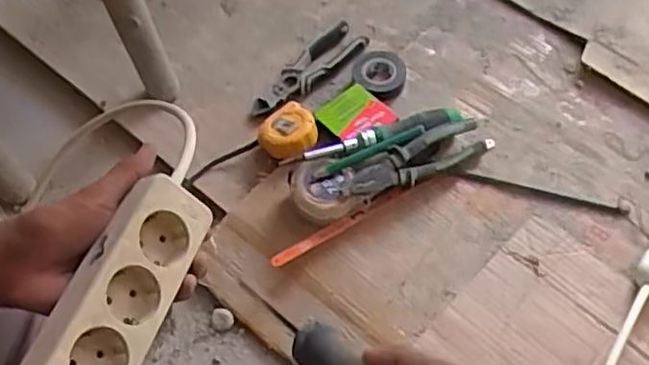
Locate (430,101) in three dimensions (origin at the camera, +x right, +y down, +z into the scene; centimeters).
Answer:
(13.8, -10.5, 85.7)

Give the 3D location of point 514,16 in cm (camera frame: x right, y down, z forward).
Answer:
(25.8, -22.5, 89.8)

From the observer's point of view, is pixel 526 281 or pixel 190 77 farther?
pixel 190 77

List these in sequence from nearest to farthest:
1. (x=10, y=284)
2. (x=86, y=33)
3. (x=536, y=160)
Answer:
(x=10, y=284) < (x=536, y=160) < (x=86, y=33)

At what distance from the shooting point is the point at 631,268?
70.1 centimetres

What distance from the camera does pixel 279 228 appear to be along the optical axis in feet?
2.404

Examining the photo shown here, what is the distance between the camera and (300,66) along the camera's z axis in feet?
2.737

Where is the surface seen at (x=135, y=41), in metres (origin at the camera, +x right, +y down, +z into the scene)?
(-0.214, -0.159, 0.748)

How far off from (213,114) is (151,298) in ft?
1.360

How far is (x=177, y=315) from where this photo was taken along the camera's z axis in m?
0.714

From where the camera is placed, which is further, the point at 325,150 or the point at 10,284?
the point at 325,150

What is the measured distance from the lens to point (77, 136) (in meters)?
0.843

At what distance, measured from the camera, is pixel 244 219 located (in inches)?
29.72

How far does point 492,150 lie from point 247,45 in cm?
36.0

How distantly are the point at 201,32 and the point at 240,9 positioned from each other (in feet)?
0.223

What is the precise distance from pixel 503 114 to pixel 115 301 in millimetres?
541

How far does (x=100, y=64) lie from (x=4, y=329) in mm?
464

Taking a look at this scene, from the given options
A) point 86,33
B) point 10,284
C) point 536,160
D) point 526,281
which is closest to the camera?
point 10,284

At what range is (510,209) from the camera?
0.745 m

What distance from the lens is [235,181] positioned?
786 millimetres

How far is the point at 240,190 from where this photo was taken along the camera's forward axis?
0.781 metres

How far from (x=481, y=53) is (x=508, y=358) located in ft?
1.306

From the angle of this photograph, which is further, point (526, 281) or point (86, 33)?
point (86, 33)
